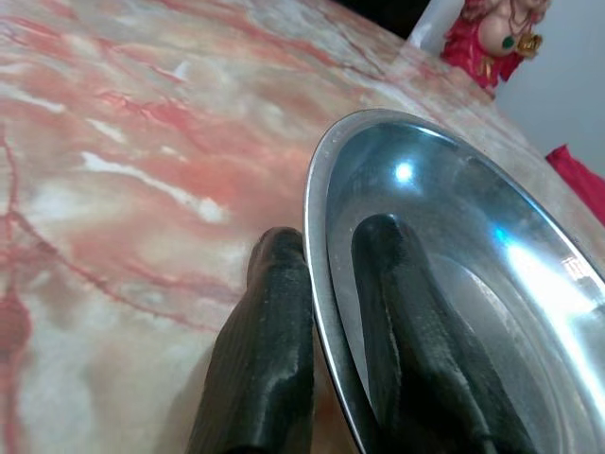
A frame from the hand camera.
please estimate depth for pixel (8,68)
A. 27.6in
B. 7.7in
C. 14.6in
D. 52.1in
B
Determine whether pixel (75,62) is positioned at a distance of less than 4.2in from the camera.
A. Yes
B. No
B
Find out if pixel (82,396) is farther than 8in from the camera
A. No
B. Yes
A
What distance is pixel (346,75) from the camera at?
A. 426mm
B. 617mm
A
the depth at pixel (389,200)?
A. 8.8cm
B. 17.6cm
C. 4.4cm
B
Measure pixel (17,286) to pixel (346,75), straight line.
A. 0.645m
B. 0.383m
B
